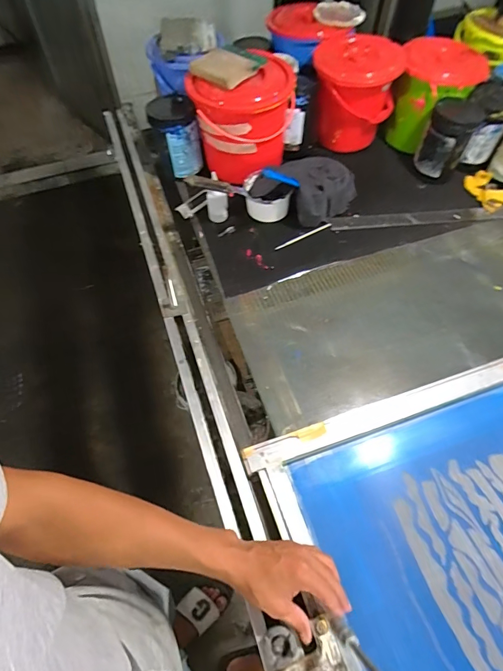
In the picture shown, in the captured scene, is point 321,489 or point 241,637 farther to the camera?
point 241,637

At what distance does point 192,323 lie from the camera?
2.379ft

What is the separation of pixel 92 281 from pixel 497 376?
1.675 metres

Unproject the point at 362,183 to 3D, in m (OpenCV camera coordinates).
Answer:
(0.287, -0.394, 1.000)

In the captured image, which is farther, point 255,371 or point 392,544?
point 255,371

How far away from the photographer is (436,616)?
19.98 inches

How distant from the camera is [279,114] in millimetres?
807

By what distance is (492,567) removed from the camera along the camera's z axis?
0.534 meters

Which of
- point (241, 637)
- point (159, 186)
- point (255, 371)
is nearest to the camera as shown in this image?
point (255, 371)

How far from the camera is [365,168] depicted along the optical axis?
3.308ft

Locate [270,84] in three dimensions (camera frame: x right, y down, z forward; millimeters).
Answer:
(42, -540, 833)

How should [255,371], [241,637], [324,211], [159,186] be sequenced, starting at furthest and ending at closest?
[241,637] > [159,186] > [324,211] > [255,371]

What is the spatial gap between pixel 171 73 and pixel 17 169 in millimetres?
1328

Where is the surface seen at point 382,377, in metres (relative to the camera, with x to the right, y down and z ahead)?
(0.230, 0.074, 0.679)

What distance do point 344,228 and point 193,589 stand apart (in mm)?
1091

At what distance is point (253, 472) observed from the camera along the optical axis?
58.6 centimetres

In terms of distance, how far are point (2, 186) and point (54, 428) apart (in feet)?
3.963

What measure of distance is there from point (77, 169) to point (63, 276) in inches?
26.60

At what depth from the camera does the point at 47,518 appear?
1.234ft

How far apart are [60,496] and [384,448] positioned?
1.526 feet

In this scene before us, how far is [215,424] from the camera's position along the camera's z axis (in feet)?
2.115

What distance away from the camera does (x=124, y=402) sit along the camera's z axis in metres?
1.510

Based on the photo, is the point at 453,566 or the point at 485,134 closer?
the point at 453,566
